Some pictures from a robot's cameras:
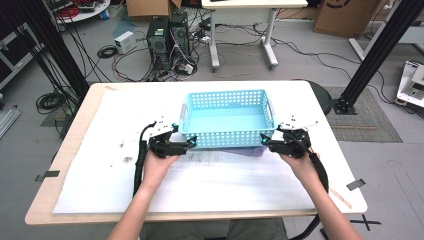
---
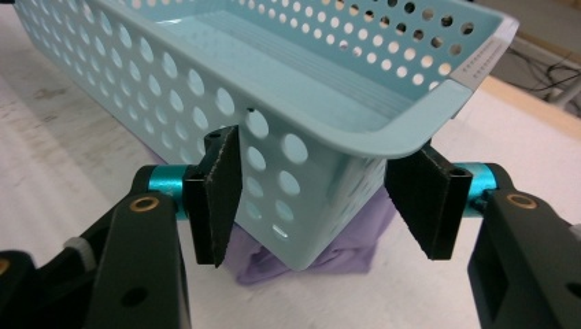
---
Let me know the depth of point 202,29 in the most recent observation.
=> around 32.2 cm
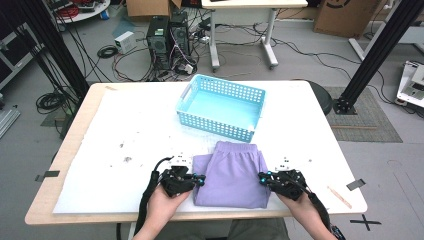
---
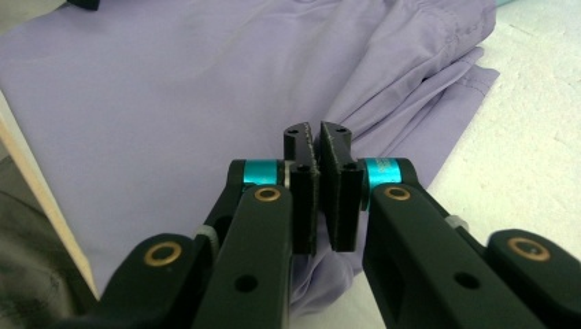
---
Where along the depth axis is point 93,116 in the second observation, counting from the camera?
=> around 23.7 cm
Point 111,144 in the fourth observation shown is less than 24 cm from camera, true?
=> yes
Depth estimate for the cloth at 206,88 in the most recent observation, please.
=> around 14.4 cm
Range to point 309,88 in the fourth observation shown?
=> around 13.3 cm
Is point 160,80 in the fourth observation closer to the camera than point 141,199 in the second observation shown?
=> no
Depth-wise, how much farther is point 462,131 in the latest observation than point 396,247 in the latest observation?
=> around 7.5 cm
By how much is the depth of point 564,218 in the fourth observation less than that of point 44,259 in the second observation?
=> 5.4 cm
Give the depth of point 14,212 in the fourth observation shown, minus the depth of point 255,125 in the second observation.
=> 18.1 cm
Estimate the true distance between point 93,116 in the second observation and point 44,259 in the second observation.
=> around 11.7 cm
